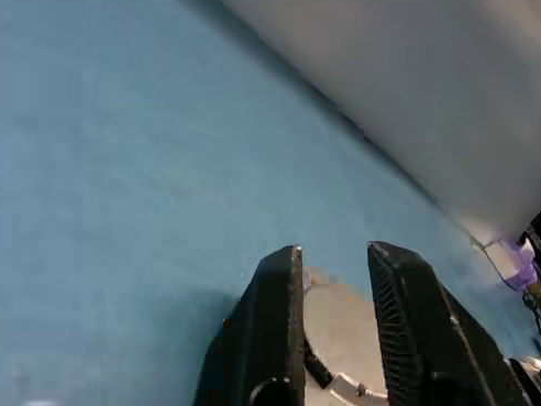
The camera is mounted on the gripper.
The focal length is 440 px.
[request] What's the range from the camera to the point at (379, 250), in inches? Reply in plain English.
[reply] The depth of the point at (379, 250) is 3.6 in.
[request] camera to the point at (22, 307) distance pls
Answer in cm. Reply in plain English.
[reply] The point at (22, 307) is at a depth of 13.2 cm.
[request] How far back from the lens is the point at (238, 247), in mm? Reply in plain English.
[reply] In camera coordinates, the point at (238, 247) has a depth of 229 mm.
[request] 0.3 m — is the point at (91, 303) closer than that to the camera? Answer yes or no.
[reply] yes
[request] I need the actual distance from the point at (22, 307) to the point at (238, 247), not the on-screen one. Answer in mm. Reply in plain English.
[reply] The vector from the point at (22, 307) to the point at (238, 247) has a length of 113 mm.
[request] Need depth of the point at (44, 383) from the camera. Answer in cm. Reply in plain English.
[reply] In this image, the depth of the point at (44, 383) is roughly 12.4 cm.
